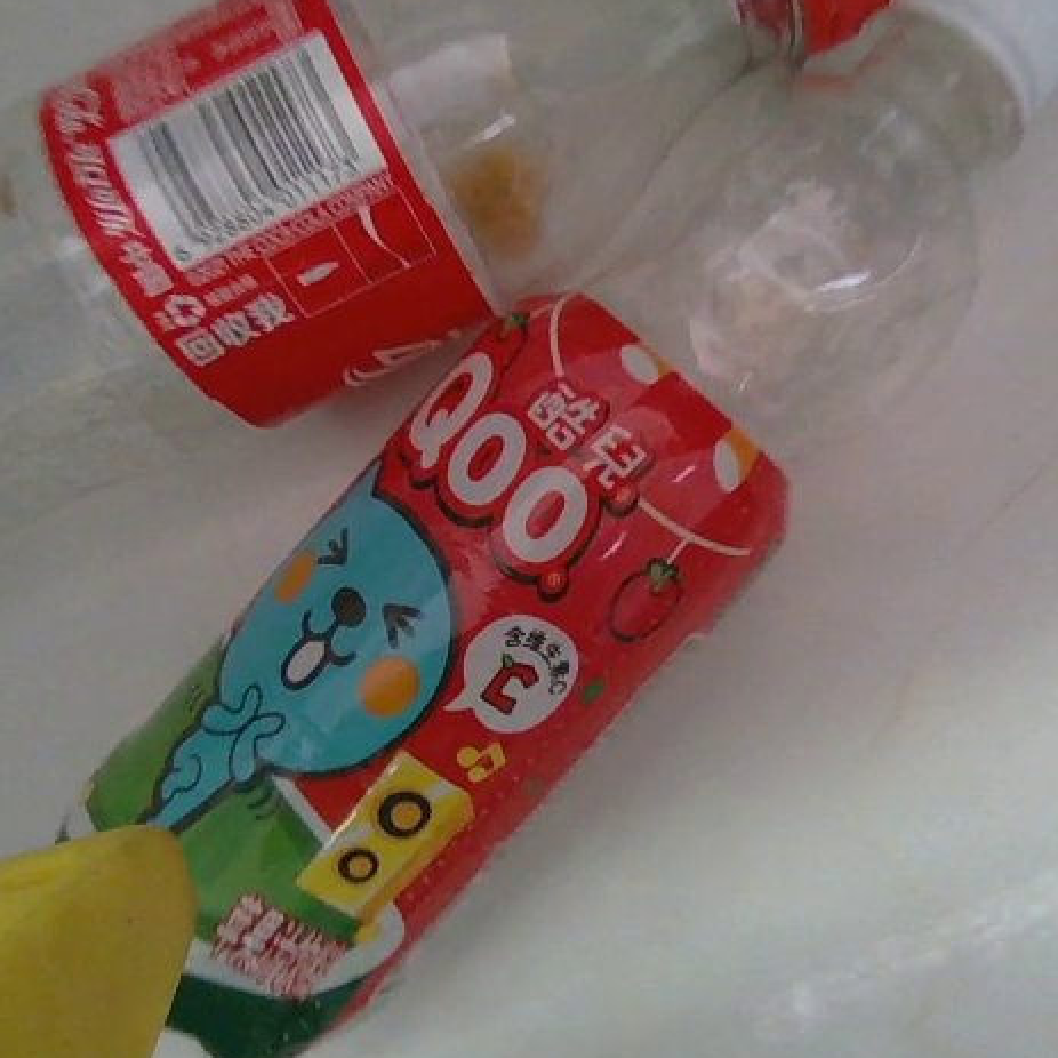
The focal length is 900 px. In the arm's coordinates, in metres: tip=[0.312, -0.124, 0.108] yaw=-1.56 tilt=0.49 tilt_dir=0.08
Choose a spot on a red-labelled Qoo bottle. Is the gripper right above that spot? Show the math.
Red-labelled Qoo bottle: pixel (487, 679)
Where the gripper would land: (653, 728)
Error right in the image ≈ -0.021 m
Error up in the image ≈ 0.016 m
Image right, in the arm's axes = (cos(yaw), sin(yaw)) = (cos(-1.56), sin(-1.56)) = (0.011, -1.000)
Image up, in the arm's axes = (-sin(yaw), cos(yaw)) = (1.000, 0.011)
Move = error right × image right + error up × image up = -0.021 × (0.011, -1.000) + 0.016 × (1.000, 0.011) = (0.016, 0.021) m
New position = tip + move = (0.312, -0.124) + (0.016, 0.021) = (0.328, -0.103) m
Distance to move = √(0.016² + 0.021²) = 0.026 m
Lined up (within 0.02 m)? 0.026 ≥ 0.02, so no
